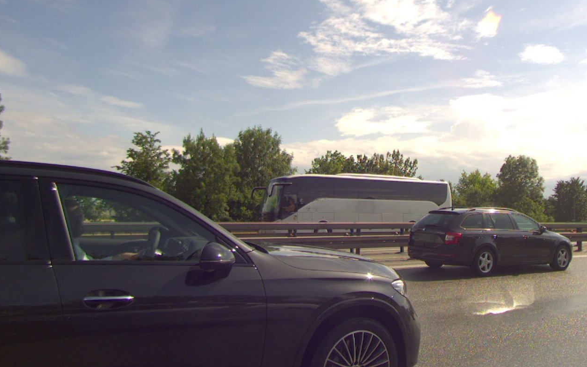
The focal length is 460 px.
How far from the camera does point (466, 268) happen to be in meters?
9.40

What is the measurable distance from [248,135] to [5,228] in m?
38.9

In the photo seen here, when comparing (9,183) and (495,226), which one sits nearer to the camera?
(9,183)

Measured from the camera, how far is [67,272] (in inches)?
149

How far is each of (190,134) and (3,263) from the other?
114ft

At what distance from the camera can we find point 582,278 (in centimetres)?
904

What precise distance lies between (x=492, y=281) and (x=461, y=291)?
1206 mm

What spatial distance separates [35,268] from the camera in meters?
3.66

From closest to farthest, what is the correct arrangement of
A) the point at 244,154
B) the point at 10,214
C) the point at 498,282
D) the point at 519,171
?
the point at 10,214 → the point at 498,282 → the point at 244,154 → the point at 519,171

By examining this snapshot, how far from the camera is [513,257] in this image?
9.98 m

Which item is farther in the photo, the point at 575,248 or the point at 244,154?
the point at 244,154

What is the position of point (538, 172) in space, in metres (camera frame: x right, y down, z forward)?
(29.81, -1.31, 53.34)

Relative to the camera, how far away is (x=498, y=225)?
391 inches

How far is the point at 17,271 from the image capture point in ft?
10.8

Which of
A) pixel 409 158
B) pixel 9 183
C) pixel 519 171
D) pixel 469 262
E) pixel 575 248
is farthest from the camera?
pixel 519 171

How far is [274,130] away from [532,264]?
111 feet

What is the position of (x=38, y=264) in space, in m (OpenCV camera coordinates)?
(-1.92, 0.60, 3.67)

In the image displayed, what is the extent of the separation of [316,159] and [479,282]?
44872mm

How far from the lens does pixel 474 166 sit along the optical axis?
6290 centimetres

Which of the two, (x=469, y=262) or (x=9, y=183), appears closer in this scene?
(x=9, y=183)

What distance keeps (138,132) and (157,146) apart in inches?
84.1

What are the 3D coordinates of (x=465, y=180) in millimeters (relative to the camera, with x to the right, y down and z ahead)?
(24898, -545, 64459)

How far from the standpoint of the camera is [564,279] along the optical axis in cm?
878
